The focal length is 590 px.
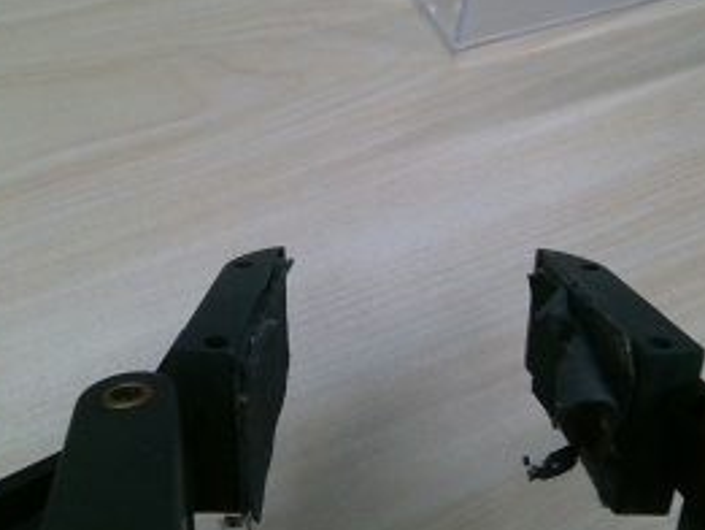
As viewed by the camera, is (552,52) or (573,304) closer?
(573,304)

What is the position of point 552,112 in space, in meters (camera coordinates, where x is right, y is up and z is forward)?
(0.062, 0.047, 0.181)

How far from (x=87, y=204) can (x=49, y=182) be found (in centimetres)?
1.4

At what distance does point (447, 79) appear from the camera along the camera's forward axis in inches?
7.34

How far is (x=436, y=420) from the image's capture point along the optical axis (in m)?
0.133

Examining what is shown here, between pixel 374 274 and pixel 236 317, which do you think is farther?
pixel 374 274

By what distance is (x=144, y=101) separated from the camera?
179 mm

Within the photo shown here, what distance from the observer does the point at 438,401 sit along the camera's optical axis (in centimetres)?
13.5

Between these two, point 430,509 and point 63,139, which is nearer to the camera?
point 430,509

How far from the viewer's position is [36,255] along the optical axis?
15.2cm

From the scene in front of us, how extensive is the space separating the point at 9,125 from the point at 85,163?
28 mm

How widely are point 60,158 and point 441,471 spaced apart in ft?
0.437

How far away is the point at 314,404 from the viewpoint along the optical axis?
0.134 m

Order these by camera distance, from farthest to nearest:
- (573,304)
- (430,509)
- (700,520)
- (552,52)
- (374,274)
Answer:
1. (552,52)
2. (374,274)
3. (430,509)
4. (573,304)
5. (700,520)

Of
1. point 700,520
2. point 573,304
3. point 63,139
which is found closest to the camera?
point 700,520

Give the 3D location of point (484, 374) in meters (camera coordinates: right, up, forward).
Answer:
(0.031, -0.026, 0.139)

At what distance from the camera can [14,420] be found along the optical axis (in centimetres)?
13.1

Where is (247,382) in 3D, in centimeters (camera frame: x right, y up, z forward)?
(-1.3, -1.5, 7.3)

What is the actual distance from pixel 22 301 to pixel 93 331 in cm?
2.0

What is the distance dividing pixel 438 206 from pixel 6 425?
0.117 m

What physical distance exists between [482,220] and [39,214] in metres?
0.120

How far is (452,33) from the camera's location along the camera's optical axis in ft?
0.641

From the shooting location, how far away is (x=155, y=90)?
0.595ft
